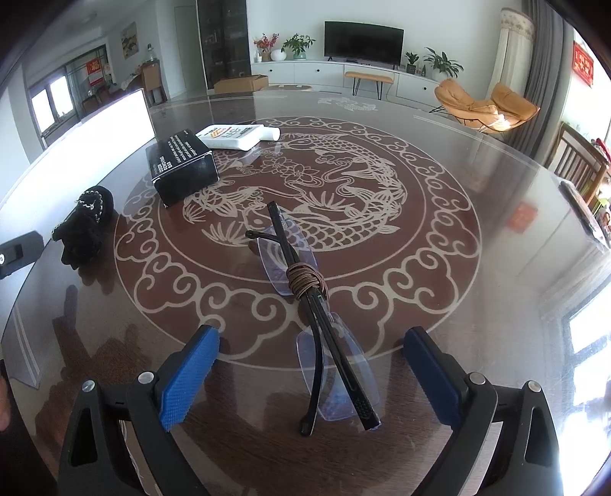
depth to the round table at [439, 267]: 14cm
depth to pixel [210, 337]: 10cm
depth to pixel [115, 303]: 12cm
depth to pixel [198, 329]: 10cm
